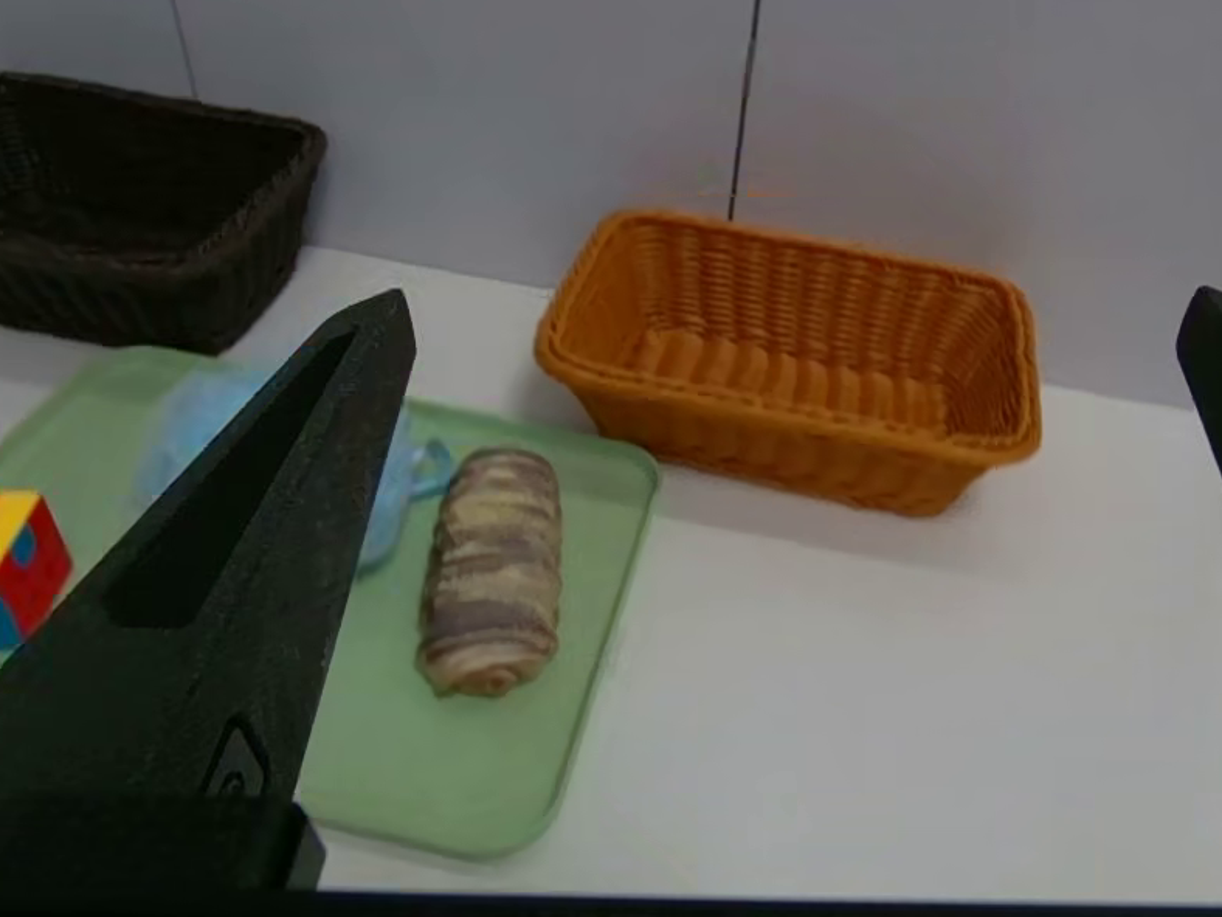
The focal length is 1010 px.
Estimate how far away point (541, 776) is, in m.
0.463
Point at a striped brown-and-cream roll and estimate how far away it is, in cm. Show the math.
Position in the image: (493, 550)
Edge pixels: (428, 568), (560, 576)
Size in pixels = sqrt((560 - 428)^2 + (576 - 568)^2) = 132 px
Real size ≈ 6.6 cm
Depth = focal length * real size / size in pixels = 1010 * 6.6 / 132 = 50.5 cm
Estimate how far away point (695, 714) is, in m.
0.496
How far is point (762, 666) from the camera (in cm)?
52.3
